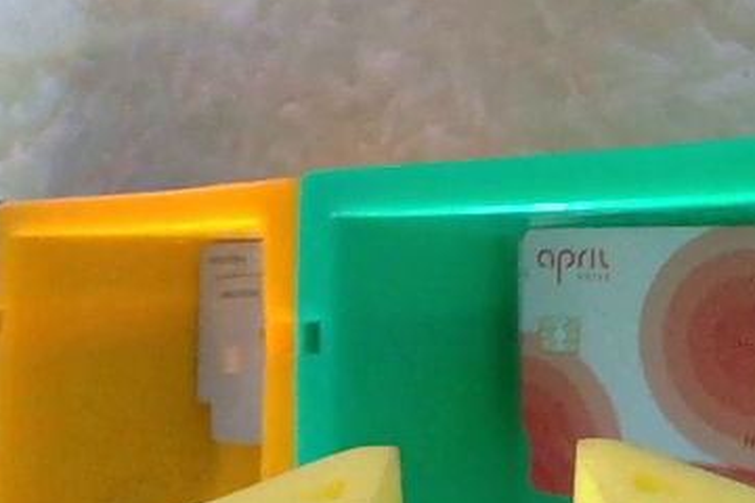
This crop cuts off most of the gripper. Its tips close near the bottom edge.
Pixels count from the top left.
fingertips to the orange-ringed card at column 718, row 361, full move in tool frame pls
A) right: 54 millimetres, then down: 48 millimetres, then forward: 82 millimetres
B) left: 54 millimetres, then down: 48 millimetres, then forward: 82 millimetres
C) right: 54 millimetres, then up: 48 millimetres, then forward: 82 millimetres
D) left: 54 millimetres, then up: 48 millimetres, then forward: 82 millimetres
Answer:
A) right: 54 millimetres, then down: 48 millimetres, then forward: 82 millimetres
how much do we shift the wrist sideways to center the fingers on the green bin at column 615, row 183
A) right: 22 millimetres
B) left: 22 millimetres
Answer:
A) right: 22 millimetres
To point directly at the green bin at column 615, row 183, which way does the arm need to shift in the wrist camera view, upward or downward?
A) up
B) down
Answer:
A) up
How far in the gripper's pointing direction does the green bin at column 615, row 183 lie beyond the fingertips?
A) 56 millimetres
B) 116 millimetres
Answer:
A) 56 millimetres
